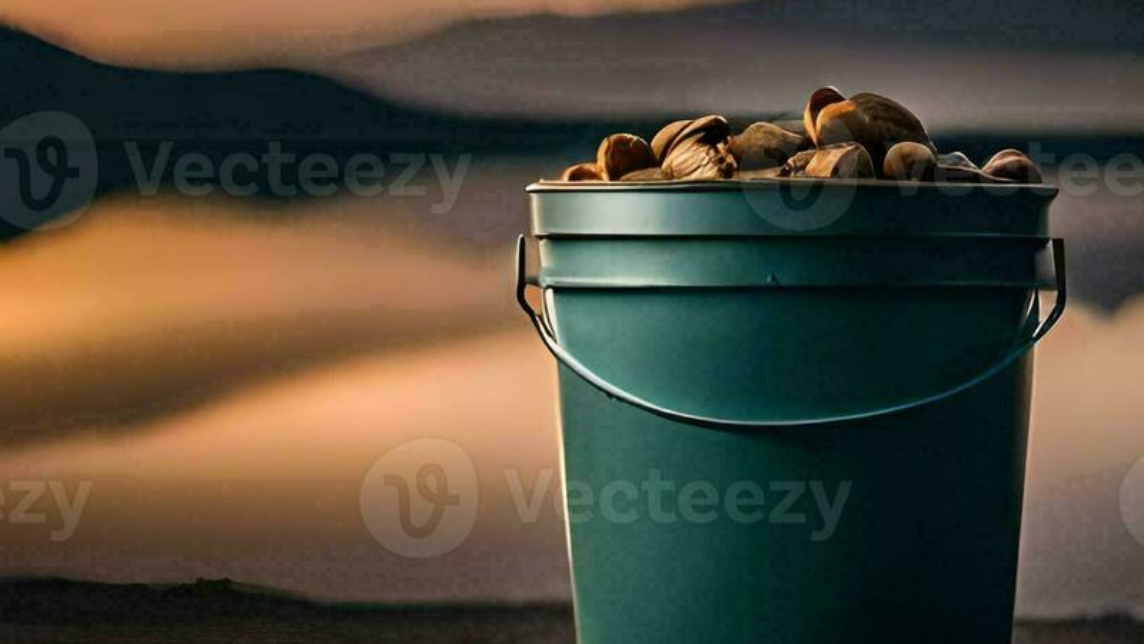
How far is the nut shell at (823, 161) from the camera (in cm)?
339.8
